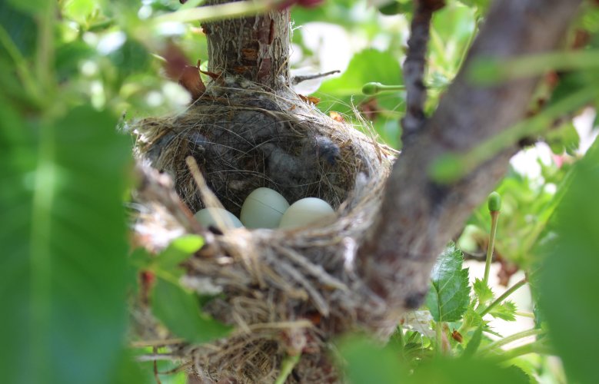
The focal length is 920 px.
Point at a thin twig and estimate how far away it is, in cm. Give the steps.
Pixel: (312, 76)
Edge pixels: (291, 81), (340, 71)
Apparent span = sqrt((340 - 291)^2 + (81 - 71)^2) = 50 px
Actual span: about 2.0 cm
Depth = focal length * actual span / apparent span = 920 * 2.0 / 50 = 36.8 cm
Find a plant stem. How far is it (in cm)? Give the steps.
Pixel: (490, 245)
Edge pixels: (485, 284), (495, 210)
Apparent span = sqrt((495 - 485)^2 + (284 - 210)^2) = 75 px
Actual span: about 2.4 cm
Depth = focal length * actual span / apparent span = 920 * 2.4 / 75 = 29.4 cm
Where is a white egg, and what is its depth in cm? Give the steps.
Pixel: (306, 213)
Edge pixels: (281, 220), (330, 205)
Apparent span = sqrt((330 - 281)^2 + (220 - 205)^2) = 51 px
Actual span: about 1.8 cm
Depth = focal length * actual span / apparent span = 920 * 1.8 / 51 = 32.5 cm
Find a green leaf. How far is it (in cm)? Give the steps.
Pixel: (361, 77)
Edge pixels: (318, 104), (398, 64)
Apparent span = sqrt((398 - 318)^2 + (104 - 64)^2) = 89 px
Actual span: about 3.7 cm
Depth = focal length * actual span / apparent span = 920 * 3.7 / 89 = 38.2 cm
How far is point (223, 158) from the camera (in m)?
0.363
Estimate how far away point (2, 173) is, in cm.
21.3
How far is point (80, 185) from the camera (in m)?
0.213
